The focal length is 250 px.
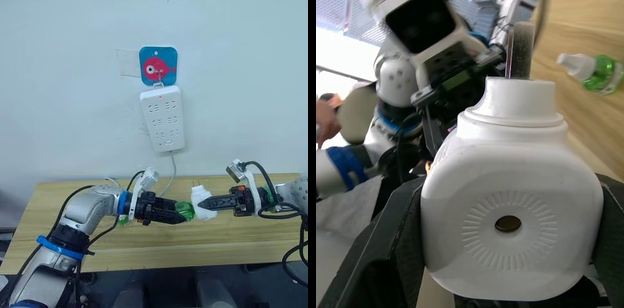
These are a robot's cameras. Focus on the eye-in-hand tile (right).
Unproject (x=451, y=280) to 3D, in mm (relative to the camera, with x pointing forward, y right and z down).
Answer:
(85, -6, 43)

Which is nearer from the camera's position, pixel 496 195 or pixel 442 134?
pixel 496 195

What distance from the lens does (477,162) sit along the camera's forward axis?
0.069m

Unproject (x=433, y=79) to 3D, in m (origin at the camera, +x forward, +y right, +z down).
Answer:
(0.184, -0.027, -0.054)

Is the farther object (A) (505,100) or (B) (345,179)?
(B) (345,179)

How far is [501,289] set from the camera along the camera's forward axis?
0.085m

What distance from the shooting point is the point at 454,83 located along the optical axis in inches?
7.17

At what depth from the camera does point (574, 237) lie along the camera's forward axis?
0.251 ft

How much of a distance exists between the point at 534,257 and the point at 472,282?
23 millimetres

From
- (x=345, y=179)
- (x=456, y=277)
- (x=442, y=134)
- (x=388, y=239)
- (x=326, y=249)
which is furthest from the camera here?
(x=345, y=179)

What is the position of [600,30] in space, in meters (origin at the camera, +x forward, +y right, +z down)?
(0.356, 0.191, -0.182)

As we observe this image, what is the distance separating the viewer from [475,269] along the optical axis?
84mm

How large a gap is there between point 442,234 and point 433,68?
0.457 ft

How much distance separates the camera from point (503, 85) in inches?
2.82

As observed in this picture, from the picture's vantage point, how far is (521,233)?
79mm

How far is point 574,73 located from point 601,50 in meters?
0.089

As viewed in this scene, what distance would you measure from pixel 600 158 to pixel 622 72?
0.110 m

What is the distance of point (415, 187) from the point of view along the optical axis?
0.084 metres

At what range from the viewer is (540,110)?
7.2 centimetres

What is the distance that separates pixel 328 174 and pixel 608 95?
370mm

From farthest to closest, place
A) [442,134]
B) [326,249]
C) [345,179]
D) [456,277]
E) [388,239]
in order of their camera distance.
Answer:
[345,179]
[326,249]
[442,134]
[456,277]
[388,239]

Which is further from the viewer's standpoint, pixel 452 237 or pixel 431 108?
pixel 431 108

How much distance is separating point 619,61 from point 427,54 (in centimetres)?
26.2
